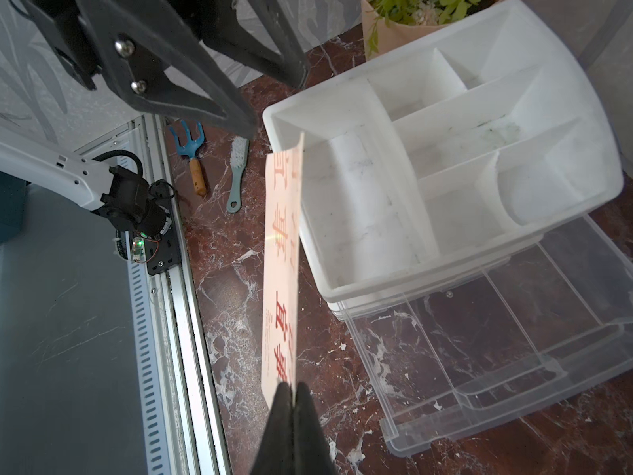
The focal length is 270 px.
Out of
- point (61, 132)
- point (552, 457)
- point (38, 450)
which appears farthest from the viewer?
point (61, 132)

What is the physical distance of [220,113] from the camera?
13.1 cm

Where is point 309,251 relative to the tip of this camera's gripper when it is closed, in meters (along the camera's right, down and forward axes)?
(0.002, -0.039, 0.154)

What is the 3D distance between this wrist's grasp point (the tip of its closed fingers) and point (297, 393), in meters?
0.011

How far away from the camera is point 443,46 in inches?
9.88

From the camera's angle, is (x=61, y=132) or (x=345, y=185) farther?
(x=61, y=132)

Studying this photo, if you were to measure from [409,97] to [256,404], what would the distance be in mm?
442

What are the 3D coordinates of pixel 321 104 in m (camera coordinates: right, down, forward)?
(0.004, -0.117, 0.255)

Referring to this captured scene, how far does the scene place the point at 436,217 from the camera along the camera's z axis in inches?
9.84

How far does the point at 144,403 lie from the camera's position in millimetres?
428

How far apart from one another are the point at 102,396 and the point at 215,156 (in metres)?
0.483

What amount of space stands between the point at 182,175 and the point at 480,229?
0.562 m

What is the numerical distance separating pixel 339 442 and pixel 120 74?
1.484ft

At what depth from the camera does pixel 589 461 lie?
0.352 meters

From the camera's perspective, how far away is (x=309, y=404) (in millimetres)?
81

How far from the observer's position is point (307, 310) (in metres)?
0.448

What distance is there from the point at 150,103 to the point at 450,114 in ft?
0.769

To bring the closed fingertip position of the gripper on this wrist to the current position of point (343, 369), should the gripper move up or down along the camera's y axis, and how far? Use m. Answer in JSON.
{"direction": "down", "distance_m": 0.137}

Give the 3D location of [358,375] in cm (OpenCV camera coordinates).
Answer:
(6.1, 19.2, 40.8)

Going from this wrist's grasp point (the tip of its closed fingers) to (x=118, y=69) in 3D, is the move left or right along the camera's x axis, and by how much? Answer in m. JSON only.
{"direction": "left", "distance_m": 0.086}

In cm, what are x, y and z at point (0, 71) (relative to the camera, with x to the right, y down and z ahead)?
(-63.0, -31.0, 47.0)

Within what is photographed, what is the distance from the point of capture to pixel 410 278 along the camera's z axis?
23.1 centimetres

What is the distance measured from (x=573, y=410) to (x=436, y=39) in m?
0.439

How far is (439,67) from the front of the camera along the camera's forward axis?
0.824 feet

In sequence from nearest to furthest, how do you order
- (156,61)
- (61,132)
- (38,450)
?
(156,61) < (38,450) < (61,132)

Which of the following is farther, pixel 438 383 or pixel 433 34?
pixel 438 383
